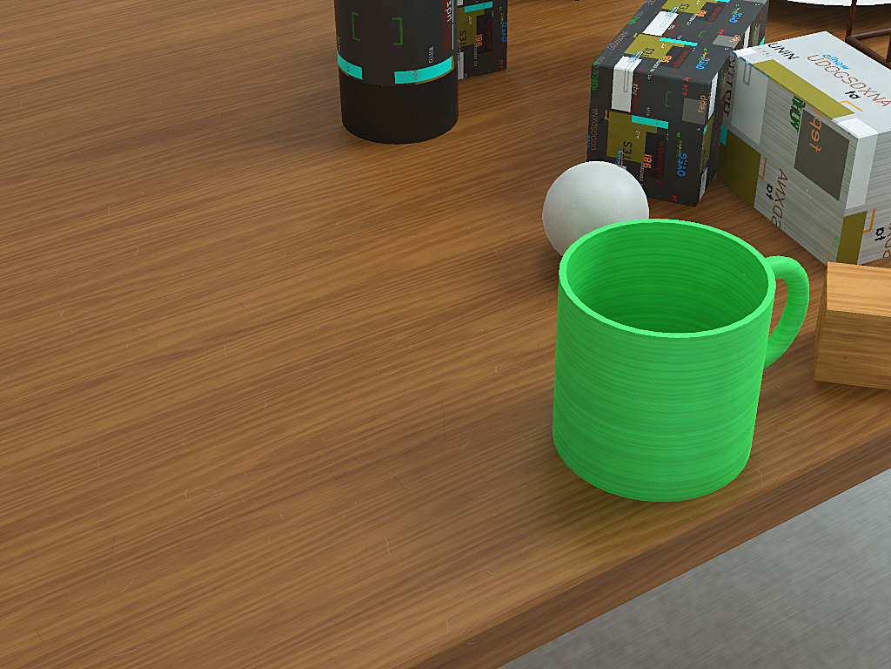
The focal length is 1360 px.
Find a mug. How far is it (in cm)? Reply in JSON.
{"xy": [666, 384], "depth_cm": 55.3}
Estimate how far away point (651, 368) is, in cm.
54.9
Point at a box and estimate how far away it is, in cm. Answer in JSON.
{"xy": [669, 92], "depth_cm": 75.6}
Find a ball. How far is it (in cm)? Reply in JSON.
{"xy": [591, 202], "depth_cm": 70.2}
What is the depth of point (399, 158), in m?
0.842
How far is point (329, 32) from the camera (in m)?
0.999
